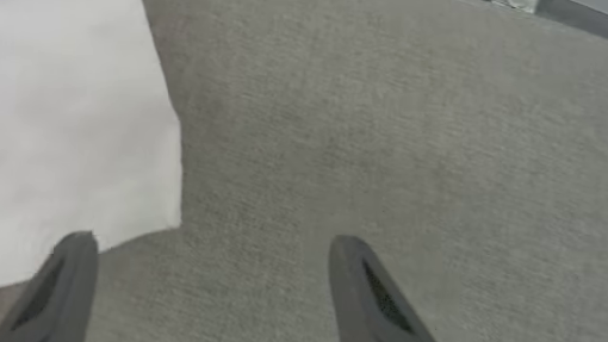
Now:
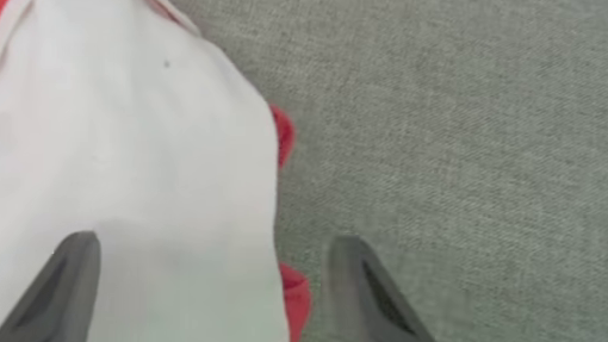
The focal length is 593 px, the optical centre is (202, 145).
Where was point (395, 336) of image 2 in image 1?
on the gripper
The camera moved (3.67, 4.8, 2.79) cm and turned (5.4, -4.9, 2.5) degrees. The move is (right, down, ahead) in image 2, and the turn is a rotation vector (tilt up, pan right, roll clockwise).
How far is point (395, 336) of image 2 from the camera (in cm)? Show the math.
In image 1: it moves with the camera, so can't triangulate
Depth by eye ≈ 8.1 cm
